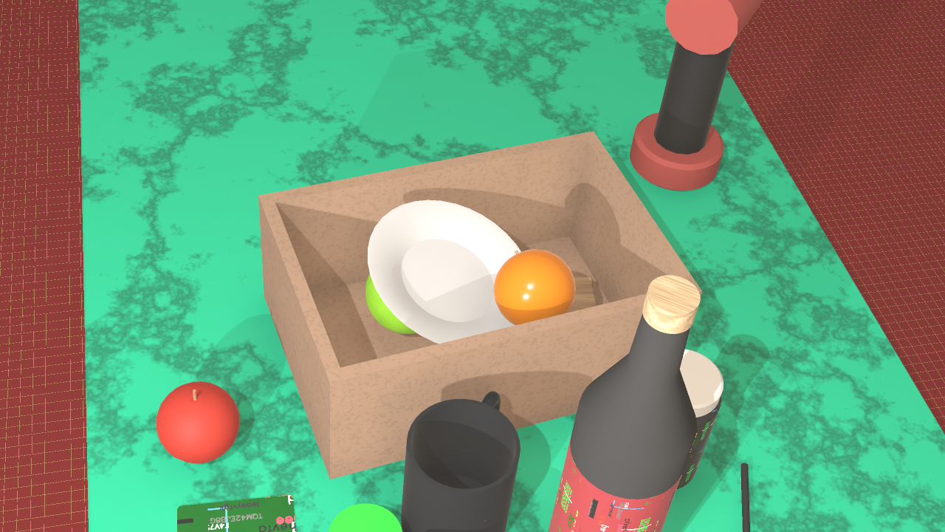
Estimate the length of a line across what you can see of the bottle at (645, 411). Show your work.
Actual size ≈ 7.4 cm
Edge pixels: (581, 396), (696, 424)
Size in the image = √((696 − 581)² + (424 − 396)²) = 118 px
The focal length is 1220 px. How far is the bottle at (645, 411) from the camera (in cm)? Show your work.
Distance from the camera = focal length × actual size ÷ size in the image = 1220 × 7.4 ÷ 118 = 76.5 cm
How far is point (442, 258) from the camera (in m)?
0.998
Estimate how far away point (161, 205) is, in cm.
113.6
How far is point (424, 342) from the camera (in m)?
1.044
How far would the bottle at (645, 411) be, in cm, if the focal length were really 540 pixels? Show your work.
Distance from the camera = focal length × actual size ÷ size in the image = 540 × 7.4 ÷ 118 = 33.9 cm
